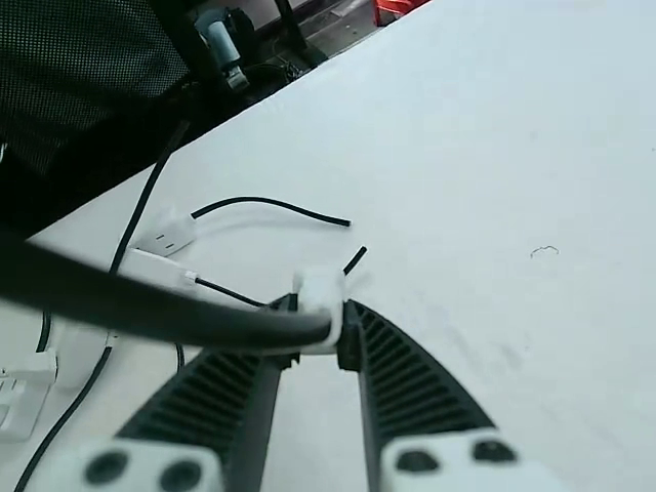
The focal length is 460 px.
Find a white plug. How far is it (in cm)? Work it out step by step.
Pixel: (171, 231)
Opposite edges: (153, 224), (179, 248)
Apparent size = sqrt((179 - 153)**2 + (248 - 224)**2) = 35 px
Physical size ~ 2.6 cm
Distance from the camera = focal length * physical size / apparent size = 460 * 2.6 / 35 = 34.2 cm
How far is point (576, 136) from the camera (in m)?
0.288
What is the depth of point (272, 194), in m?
0.355
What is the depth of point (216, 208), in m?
0.358
